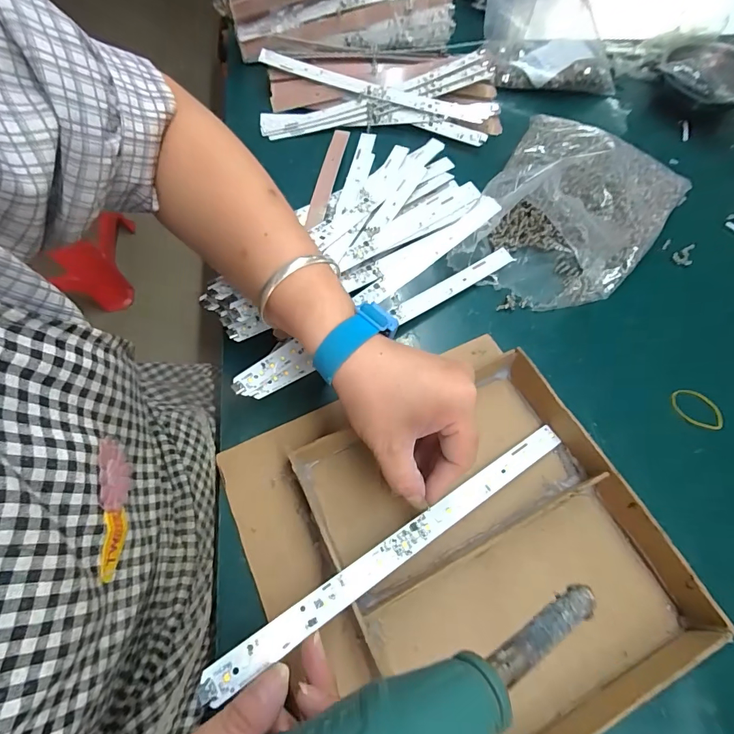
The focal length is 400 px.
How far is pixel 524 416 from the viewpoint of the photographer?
0.335 m

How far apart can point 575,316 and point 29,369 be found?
41.7 cm

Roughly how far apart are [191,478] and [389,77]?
1.708ft

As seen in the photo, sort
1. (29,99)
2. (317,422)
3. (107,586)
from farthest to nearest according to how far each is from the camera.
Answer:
1. (317,422)
2. (107,586)
3. (29,99)

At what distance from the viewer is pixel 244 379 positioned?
1.000 feet

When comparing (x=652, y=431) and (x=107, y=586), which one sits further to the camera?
(x=652, y=431)

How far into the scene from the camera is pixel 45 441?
183 mm

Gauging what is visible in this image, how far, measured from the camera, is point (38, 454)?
17.8 centimetres

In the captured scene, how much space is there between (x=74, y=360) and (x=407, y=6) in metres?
0.625

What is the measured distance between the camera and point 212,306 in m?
0.337

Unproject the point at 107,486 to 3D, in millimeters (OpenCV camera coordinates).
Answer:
(-135, 62, 210)

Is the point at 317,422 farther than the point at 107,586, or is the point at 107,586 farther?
the point at 317,422

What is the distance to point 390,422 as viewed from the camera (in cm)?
23.7

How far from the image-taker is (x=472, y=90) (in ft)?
1.702

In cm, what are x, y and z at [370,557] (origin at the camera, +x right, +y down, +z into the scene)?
(0.2, 12.1, 25.7)

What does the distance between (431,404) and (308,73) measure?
485 millimetres

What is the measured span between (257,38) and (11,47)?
44.8cm

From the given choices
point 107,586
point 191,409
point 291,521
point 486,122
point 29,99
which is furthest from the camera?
point 486,122

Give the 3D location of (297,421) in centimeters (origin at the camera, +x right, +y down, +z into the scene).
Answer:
(-5.6, 4.4, 32.8)

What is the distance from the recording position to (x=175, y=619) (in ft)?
0.970

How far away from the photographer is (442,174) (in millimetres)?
462

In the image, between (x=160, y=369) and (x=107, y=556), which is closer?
(x=107, y=556)

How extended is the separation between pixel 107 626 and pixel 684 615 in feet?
1.169
